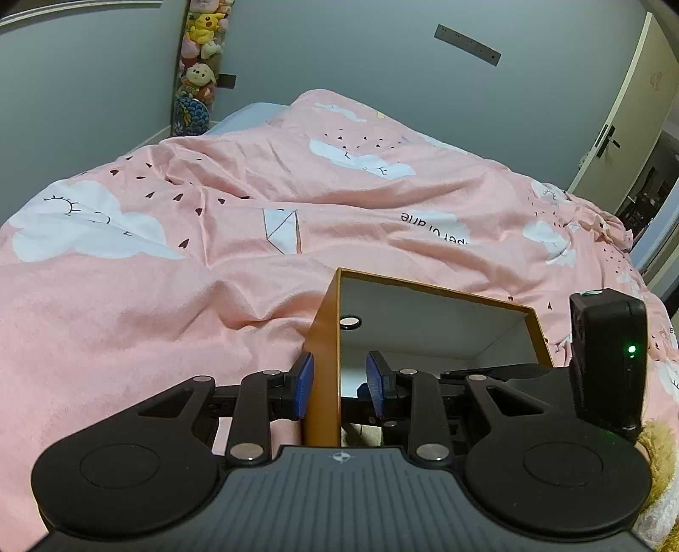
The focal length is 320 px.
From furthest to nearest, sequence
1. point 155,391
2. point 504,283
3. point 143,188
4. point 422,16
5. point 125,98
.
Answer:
point 422,16 > point 125,98 > point 504,283 > point 143,188 > point 155,391

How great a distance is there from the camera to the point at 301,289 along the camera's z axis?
311 millimetres

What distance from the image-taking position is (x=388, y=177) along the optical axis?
1.827 ft

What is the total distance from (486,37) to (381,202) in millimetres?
1737

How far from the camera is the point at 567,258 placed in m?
0.659

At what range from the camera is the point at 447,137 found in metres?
1.779

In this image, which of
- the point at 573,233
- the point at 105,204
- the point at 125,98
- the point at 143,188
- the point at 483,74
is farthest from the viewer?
the point at 483,74

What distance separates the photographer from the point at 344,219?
16.71 inches

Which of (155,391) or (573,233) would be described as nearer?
(155,391)

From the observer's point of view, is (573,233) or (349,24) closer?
(573,233)

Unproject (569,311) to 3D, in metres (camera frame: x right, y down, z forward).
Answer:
(0.437, 0.057, 0.489)

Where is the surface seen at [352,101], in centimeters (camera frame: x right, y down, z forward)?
(3.9, -64.7, 100.1)

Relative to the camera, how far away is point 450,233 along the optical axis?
1.739 feet

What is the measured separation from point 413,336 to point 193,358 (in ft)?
0.686

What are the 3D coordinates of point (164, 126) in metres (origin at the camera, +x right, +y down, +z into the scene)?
(-1.111, -0.979, 1.592)

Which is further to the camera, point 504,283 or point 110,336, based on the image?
point 504,283

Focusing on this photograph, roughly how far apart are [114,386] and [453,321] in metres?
0.286

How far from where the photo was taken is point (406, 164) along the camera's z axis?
0.637 metres

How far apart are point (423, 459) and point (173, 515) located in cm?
5.0

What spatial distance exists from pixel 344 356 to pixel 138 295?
0.201 m

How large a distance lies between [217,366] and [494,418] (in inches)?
7.92

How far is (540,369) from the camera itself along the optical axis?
0.185 meters

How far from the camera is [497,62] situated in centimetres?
139.8
